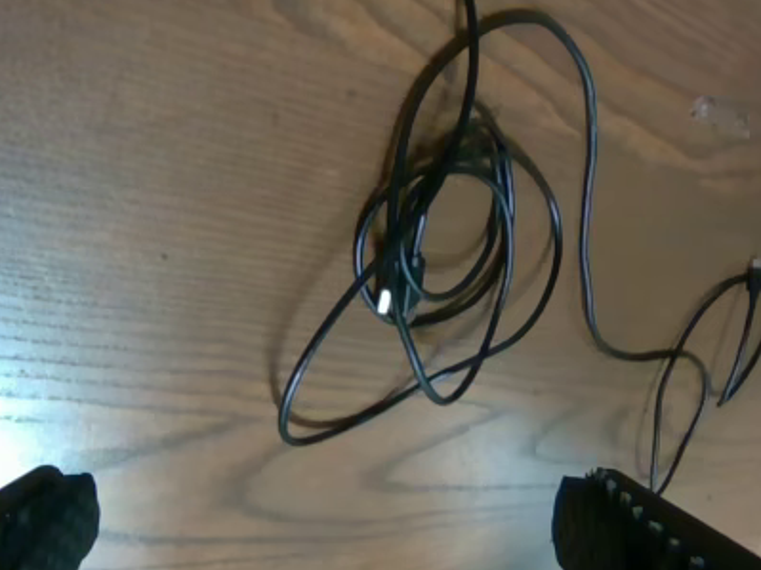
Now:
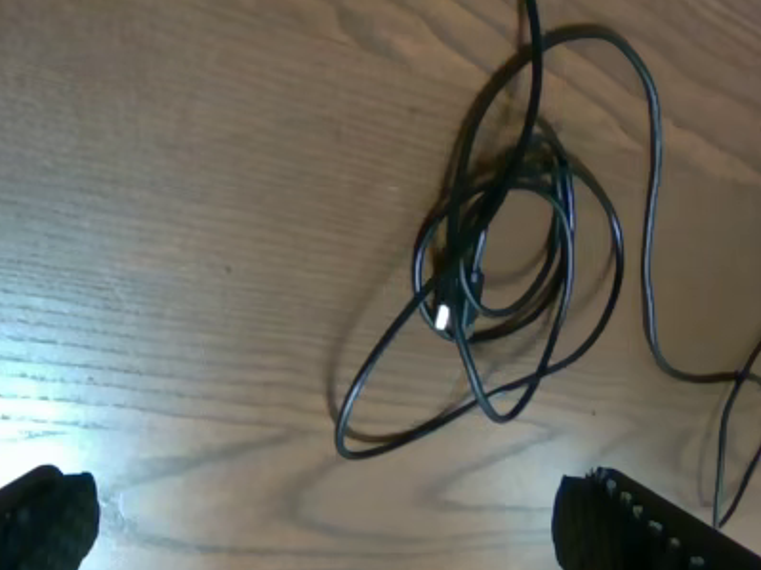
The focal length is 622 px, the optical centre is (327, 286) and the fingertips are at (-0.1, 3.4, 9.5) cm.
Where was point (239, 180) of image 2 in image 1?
[174, 164]
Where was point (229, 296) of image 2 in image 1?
[166, 283]
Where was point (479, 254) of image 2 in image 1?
[419, 238]
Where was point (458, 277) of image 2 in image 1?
[399, 261]
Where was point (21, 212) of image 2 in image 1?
out of view
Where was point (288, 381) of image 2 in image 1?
[229, 369]
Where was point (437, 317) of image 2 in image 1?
[379, 301]
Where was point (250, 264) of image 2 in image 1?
[188, 250]
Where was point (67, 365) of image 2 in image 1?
out of view
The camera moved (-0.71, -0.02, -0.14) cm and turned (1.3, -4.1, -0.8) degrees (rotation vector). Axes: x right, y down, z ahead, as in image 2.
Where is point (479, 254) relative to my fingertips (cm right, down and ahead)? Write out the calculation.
In image 1: (419, 238)
Lens distortion: small
With the camera's turn undone = (419, 238) rotated by (-1.3, 4.1, 0.8) degrees = (465, 253)
Parallax in x = 465 − 479 = -14 px
Pixels from centre = 465 − 327 = 138 px
Depth = (focal length × move right − pixels from centre × move ahead) ÷ parallax = (622 × (-0.71) − 138 × (-0.14)) ÷ (-14) = (-441.62 − (-19.32)) ÷ (-14) = -422.3 ÷ (-14) = 30.2 cm
Right of the camera = (x − centre x) × depth ÷ focal length = (479 − 327) × 30.2 ÷ 622 = 7.4 cm
Down from the camera = (y − centre y) × depth ÷ focal length = (254 − 286) × 30.2 ÷ 622 = -1.6 cm
Offset = (right, down, depth) − fingertips = (7.4, -1.6, 30.2) − (-0.1, 3.4, 9.5) = (7.5, -5.0, 20.7) cm
Would the fingertips close on that exact spot? no
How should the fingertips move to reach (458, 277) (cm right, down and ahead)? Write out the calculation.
In image 1: (399, 261)
Lens distortion: small, but the point shifts too little to triangulate reliably
Depth by eye ≈ 30.1 cm
Right of the camera = (x − centre x) × depth ÷ focal length = (458 − 327) × 30.1 ÷ 622 = 6.3 cm
Down from the camera = (y − centre y) × depth ÷ focal length = (277 − 286) × 30.1 ÷ 622 = -0.4 cm
Offset = (right, down, depth) − fingertips = (6.3, -0.4, 30.1) − (-0.1, 3.4, 9.5) = (6.4, -3.8, 20.6) cm
Would the fingertips close on that exact spot? no
